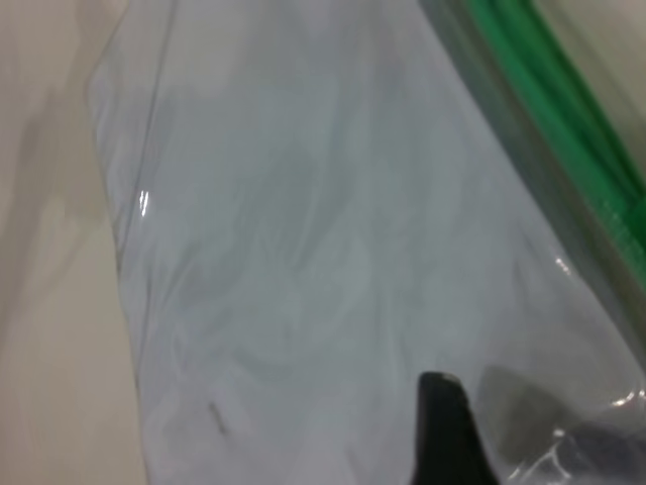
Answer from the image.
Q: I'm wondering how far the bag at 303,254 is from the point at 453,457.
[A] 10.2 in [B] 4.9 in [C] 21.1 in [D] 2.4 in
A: [B]
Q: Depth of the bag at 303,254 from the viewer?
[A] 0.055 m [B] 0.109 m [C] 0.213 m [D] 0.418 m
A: [C]
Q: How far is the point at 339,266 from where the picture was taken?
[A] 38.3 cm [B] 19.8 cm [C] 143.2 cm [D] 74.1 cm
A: [B]
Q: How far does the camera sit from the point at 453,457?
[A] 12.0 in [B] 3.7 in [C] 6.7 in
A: [B]
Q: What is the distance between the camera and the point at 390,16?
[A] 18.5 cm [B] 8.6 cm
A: [A]
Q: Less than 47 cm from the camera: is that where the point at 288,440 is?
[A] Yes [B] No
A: [A]
